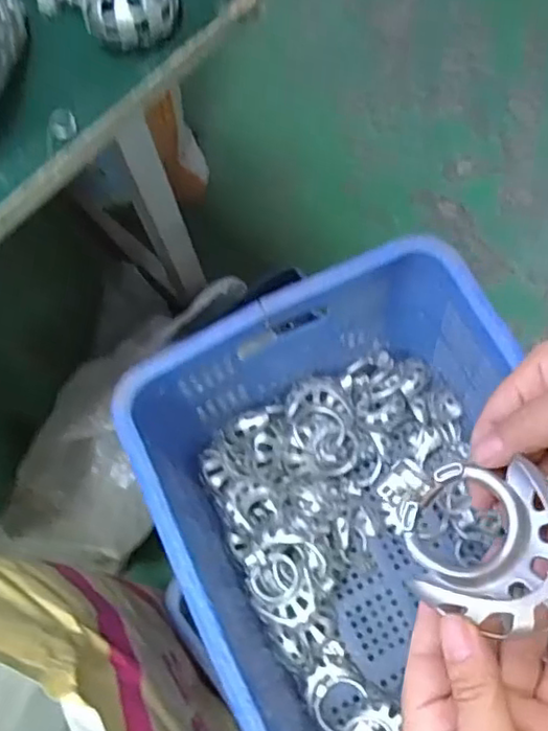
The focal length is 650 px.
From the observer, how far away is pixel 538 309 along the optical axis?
3.742 feet

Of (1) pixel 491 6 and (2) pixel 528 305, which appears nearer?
(2) pixel 528 305

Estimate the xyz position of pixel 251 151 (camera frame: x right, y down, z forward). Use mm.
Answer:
(-42, -442, 1417)

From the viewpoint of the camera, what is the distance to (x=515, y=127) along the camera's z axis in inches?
50.78

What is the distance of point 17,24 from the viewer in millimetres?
542

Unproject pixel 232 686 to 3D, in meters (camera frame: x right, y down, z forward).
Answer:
(-0.032, 0.250, 0.493)

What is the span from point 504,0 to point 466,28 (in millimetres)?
96

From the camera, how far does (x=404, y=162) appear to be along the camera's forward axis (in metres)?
1.426

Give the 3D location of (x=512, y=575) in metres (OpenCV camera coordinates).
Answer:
(0.101, 0.089, 0.263)

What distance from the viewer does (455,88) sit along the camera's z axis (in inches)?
53.43

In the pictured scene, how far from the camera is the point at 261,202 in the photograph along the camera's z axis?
1.452 meters

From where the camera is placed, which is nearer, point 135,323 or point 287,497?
point 287,497

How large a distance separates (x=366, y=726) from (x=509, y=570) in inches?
20.71

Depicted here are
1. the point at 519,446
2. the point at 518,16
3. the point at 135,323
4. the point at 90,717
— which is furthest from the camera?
the point at 518,16

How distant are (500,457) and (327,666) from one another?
534mm

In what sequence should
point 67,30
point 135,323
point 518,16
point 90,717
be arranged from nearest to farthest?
point 90,717 < point 67,30 < point 135,323 < point 518,16

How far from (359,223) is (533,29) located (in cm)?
50.4

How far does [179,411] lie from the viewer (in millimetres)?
683

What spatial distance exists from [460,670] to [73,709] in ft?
0.939

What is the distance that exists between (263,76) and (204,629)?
116.7 centimetres

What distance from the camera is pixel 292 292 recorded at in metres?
0.620

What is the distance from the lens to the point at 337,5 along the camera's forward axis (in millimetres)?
1438
